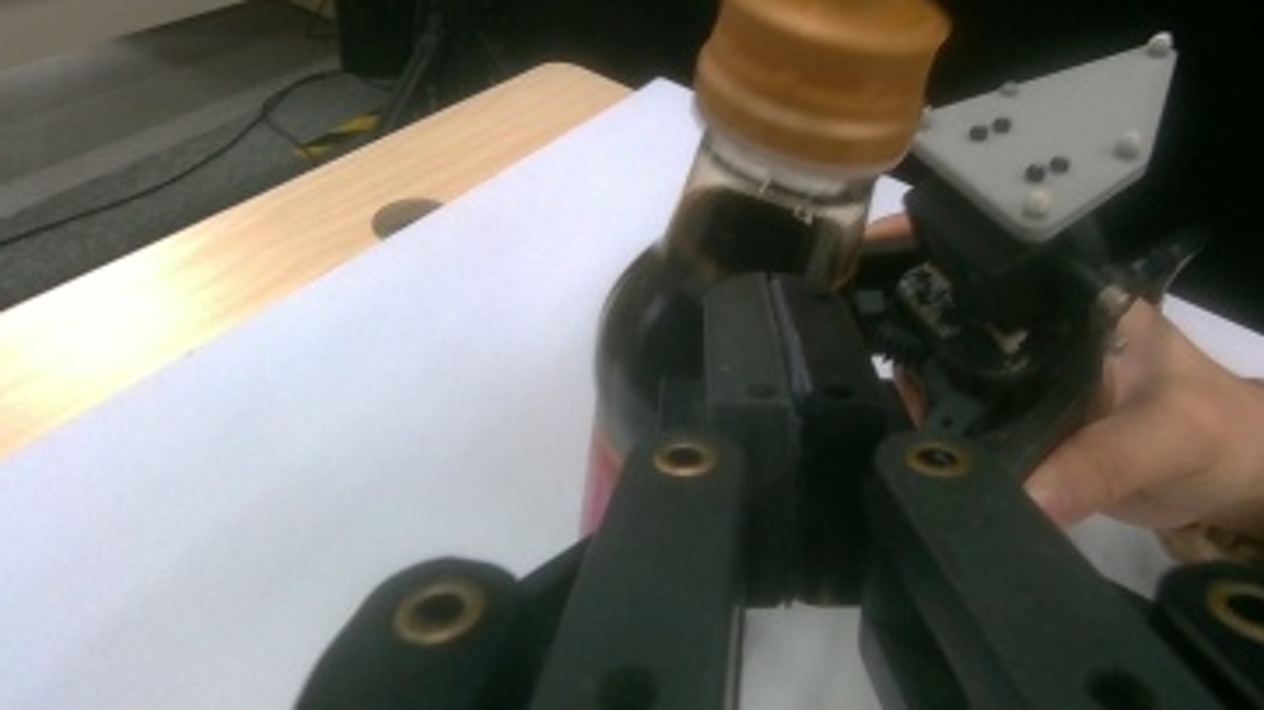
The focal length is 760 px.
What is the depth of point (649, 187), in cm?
50.2
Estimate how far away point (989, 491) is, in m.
0.066
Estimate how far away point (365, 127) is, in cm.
171.5
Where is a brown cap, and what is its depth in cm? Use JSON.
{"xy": [831, 36], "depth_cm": 11.2}
